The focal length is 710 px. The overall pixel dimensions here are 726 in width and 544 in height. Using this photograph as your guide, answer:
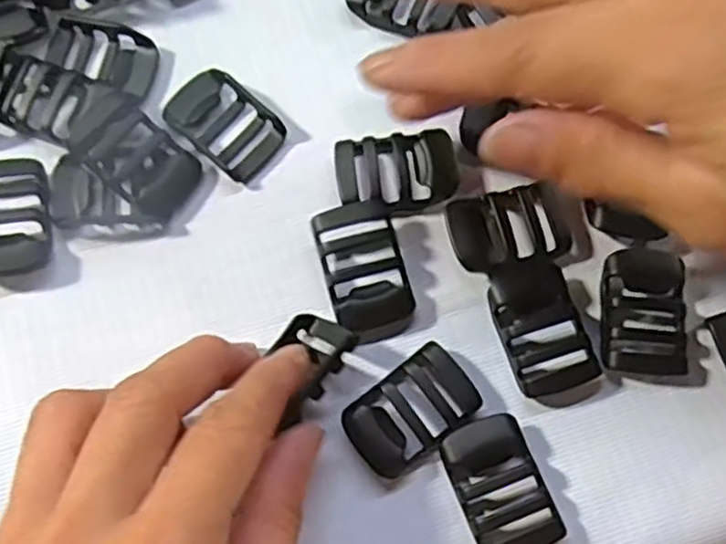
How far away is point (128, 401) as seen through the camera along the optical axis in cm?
17.1

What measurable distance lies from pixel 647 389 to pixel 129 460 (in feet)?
0.49

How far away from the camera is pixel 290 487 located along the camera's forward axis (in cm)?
18.8

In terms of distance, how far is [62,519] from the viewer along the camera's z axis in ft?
0.49

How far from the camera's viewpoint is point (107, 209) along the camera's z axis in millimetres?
230

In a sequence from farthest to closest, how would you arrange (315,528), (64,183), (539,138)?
(64,183) → (315,528) → (539,138)

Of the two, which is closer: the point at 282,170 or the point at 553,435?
the point at 553,435

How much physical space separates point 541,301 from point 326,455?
8.1 centimetres

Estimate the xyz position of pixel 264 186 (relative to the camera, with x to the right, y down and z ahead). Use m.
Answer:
(-0.033, -0.028, 0.236)

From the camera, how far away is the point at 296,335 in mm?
219

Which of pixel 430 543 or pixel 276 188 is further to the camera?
pixel 276 188

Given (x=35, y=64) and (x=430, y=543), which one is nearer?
(x=430, y=543)

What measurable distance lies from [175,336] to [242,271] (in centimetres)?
2.9

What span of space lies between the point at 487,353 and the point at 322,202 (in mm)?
72

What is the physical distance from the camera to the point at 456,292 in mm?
225

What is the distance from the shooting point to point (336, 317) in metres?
0.22

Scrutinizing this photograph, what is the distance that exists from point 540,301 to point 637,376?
0.122 feet

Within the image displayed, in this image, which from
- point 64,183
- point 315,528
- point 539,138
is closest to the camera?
point 539,138

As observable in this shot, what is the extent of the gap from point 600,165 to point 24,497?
0.507 ft

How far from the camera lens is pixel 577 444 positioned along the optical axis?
21.3cm

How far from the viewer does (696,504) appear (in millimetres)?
209

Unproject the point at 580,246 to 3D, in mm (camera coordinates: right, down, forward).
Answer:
(70, -8, 231)

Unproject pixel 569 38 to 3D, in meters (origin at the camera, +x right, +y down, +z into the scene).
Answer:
(0.047, -0.053, 0.162)
